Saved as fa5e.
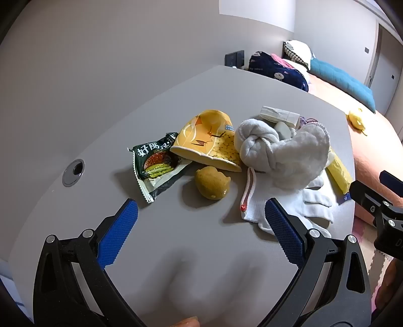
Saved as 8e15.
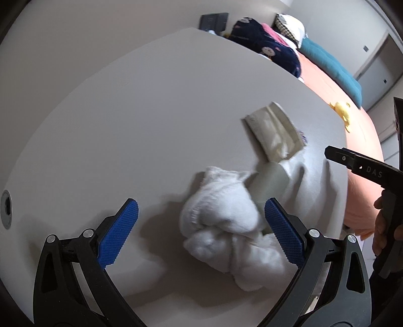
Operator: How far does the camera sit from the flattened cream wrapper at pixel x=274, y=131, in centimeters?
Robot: 17.1cm
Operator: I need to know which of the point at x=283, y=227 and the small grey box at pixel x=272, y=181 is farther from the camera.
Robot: the small grey box at pixel x=272, y=181
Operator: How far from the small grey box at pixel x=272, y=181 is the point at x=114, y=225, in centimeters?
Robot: 13.1cm
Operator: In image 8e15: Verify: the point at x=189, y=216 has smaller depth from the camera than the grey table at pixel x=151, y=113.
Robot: yes
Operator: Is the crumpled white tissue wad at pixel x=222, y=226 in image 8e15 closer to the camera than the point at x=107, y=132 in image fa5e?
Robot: yes
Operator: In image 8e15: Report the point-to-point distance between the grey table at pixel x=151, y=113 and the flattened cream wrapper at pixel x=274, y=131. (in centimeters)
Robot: 15.1cm
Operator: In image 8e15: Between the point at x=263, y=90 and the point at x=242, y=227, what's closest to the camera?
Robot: the point at x=242, y=227
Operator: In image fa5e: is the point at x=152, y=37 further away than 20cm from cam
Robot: yes
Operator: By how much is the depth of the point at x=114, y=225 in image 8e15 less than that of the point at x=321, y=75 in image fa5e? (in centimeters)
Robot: 116.2cm
